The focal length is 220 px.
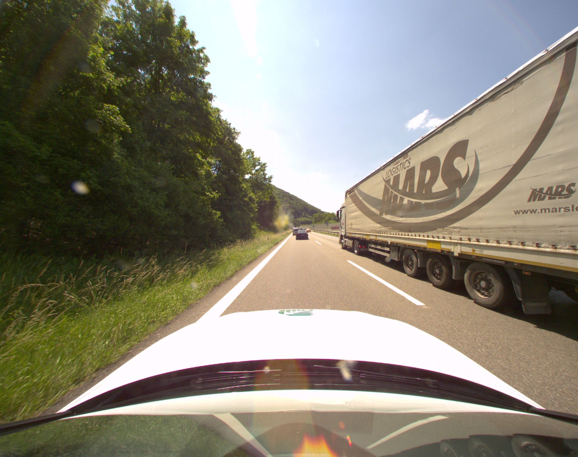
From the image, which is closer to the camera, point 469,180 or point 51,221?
point 469,180

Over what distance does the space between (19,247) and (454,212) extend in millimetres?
10403

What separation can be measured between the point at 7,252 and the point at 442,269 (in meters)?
10.6

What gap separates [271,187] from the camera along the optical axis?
67309mm

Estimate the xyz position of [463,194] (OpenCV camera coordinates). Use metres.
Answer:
(3.53, -0.67, 4.48)

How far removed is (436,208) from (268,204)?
228ft

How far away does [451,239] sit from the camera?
15.8 ft

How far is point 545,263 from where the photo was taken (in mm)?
3067

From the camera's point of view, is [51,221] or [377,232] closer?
[51,221]

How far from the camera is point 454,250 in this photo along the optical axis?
483cm

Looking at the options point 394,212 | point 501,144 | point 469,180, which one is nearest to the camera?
point 501,144

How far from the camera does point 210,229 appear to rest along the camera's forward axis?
15.7 metres

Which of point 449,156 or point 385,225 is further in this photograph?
point 385,225

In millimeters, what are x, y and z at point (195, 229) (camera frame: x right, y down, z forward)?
(-5527, 124, 12191)

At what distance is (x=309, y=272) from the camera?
7524mm

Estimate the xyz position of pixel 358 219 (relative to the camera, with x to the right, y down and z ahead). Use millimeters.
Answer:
(3564, -407, 11841)

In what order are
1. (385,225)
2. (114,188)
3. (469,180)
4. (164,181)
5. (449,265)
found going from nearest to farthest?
(469,180) → (449,265) → (114,188) → (385,225) → (164,181)

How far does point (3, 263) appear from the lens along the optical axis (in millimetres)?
5053

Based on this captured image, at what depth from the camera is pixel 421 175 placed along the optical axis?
5927mm

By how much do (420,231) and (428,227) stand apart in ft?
1.12

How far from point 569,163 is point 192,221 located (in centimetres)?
1256

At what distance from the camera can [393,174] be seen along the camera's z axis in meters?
7.55

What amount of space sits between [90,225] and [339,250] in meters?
12.8
